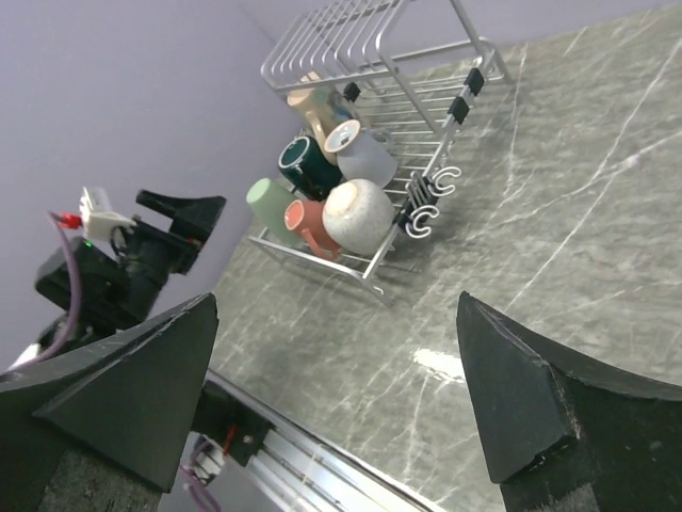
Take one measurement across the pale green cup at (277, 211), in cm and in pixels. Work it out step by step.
Physical size ≈ 6.7 cm
Edge pixels: (265, 224), (293, 195)
Size in the image = √((293 - 265)² + (224 - 195)²) = 40 px
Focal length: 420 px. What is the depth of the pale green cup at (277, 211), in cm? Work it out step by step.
Depth = focal length × physical size / size in the image = 420 × 6.7 / 40 = 70.3 cm
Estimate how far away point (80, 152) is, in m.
0.746
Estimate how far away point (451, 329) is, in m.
0.513
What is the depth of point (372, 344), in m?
0.576
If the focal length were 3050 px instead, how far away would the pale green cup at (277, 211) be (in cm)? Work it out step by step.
Depth = focal length × physical size / size in the image = 3050 × 6.7 / 40 = 510.9 cm
